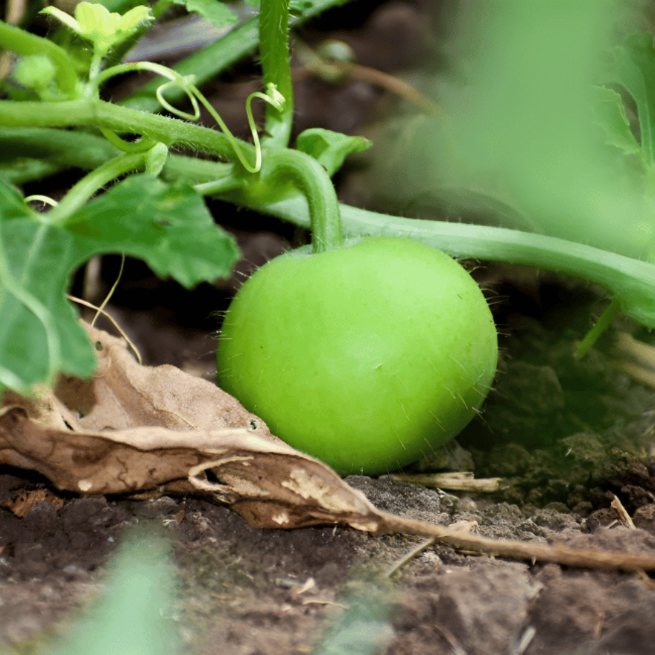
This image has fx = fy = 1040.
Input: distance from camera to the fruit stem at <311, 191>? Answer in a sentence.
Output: I'd say 29.0 centimeters.
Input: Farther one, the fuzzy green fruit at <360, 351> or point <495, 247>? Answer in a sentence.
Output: Point <495, 247> is more distant.
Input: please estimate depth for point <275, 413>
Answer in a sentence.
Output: Its depth is about 27.0 centimeters.
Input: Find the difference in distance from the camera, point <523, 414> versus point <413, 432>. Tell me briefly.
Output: About 5.2 centimeters.
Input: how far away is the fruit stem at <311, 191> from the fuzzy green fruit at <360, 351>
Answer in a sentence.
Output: They're about 5.4 centimeters apart.
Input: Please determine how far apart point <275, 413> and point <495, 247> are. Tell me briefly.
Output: roughly 9.2 centimeters
